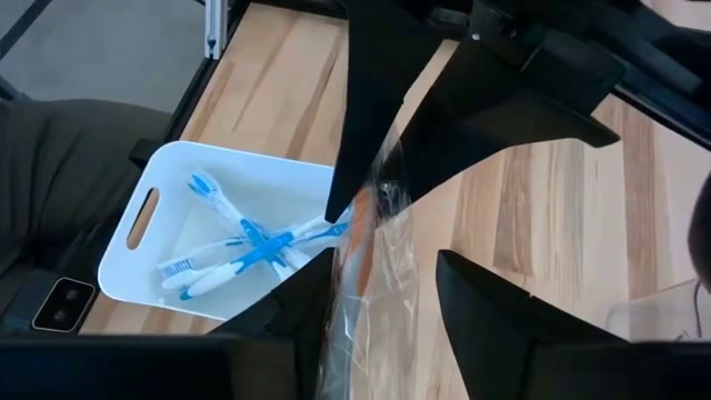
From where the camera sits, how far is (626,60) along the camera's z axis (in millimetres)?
88

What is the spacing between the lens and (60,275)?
0.983 feet

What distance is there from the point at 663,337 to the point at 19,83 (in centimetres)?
208.5

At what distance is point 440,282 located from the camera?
0.329 feet

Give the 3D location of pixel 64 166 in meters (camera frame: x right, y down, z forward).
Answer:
(-0.505, -0.061, 0.615)

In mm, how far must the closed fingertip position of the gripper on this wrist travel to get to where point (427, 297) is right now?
253

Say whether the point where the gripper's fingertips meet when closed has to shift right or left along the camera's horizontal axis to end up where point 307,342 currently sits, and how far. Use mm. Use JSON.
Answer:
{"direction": "left", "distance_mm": 19}

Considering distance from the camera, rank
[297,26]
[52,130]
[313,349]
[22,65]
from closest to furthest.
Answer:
1. [313,349]
2. [297,26]
3. [52,130]
4. [22,65]

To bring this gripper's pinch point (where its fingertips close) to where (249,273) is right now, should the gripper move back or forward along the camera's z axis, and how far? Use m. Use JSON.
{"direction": "forward", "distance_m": 0.225}

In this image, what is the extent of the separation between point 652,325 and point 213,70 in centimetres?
54.7

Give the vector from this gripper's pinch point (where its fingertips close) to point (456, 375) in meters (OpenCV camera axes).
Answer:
(0.077, 0.135, 0.208)

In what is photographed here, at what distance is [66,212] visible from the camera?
616 millimetres

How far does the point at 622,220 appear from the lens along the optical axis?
376mm

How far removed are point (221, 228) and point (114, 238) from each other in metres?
0.092

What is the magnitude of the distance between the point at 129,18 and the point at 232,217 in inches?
69.06

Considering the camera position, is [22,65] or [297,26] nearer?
[297,26]

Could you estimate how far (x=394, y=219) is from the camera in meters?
0.103

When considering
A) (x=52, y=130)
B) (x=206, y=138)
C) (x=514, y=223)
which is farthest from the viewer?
(x=52, y=130)

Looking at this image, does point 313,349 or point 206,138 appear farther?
point 206,138

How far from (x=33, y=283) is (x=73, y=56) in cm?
167.2

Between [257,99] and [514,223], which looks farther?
[257,99]

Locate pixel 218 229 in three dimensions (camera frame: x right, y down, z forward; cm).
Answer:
(-13.6, 2.7, 35.3)

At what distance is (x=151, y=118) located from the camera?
0.659 m

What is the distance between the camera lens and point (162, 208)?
327 millimetres

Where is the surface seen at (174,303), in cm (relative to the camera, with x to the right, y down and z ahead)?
(-15.7, 8.8, 30.8)

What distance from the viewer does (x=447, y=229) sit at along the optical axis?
37.2 centimetres

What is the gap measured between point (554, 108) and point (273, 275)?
0.291 meters
